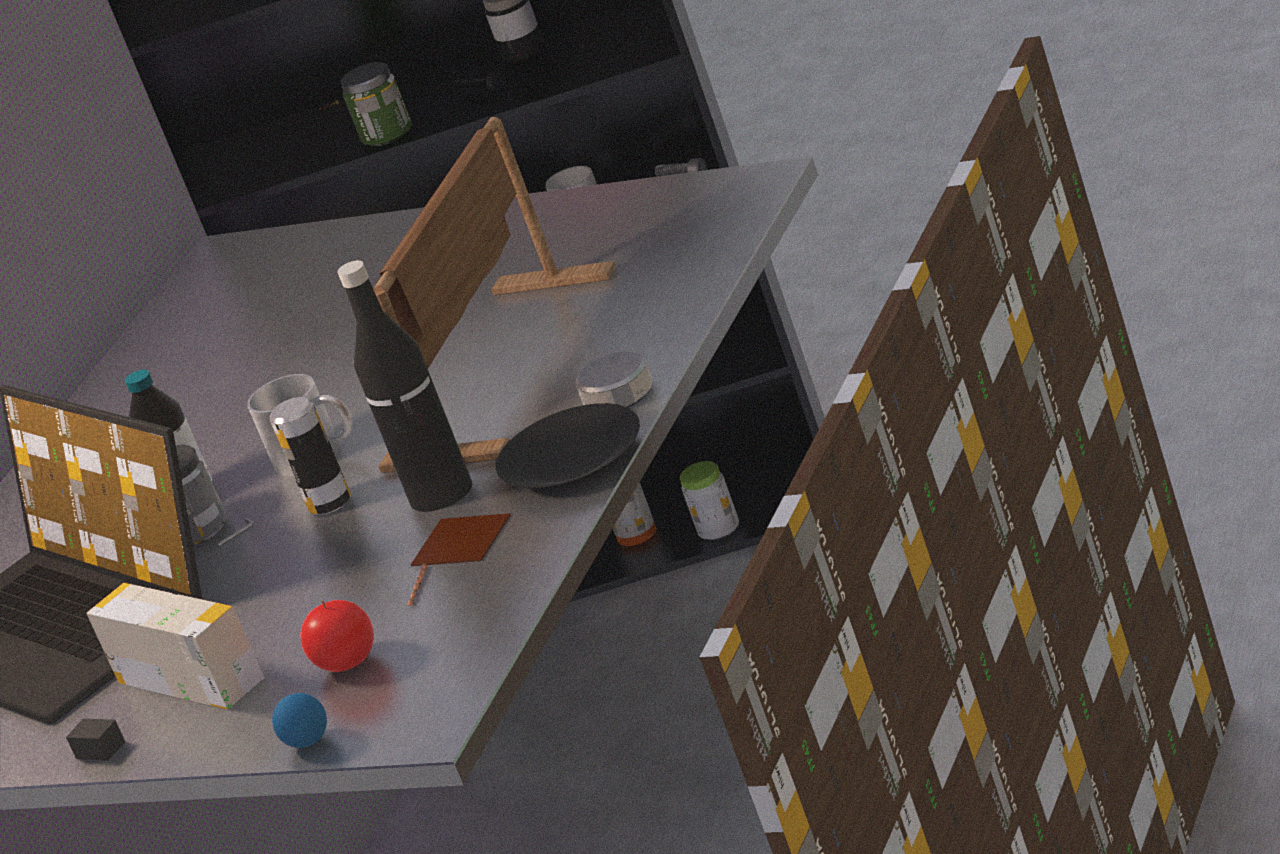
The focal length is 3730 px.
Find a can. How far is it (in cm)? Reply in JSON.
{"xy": [310, 456], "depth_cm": 425.5}
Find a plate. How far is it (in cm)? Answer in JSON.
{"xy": [567, 445], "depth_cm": 424.7}
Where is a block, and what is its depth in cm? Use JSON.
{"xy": [95, 739], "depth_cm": 396.2}
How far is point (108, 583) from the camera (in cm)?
429.5
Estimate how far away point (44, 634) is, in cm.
423.6
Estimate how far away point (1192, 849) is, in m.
4.74
